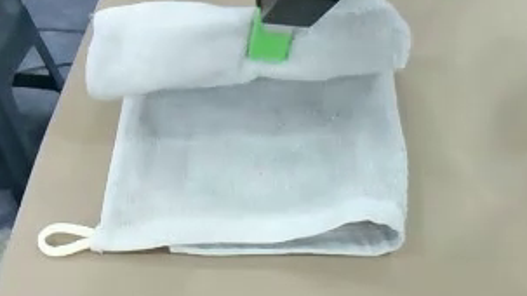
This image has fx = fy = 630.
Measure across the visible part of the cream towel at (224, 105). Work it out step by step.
Actual size ≈ 14.8 cm
Edges: (224, 7), (224, 253)
Size in pixels = 253 - 7 = 246 px
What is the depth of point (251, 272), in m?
0.376
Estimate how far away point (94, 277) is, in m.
0.369
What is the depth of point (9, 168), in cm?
133.4
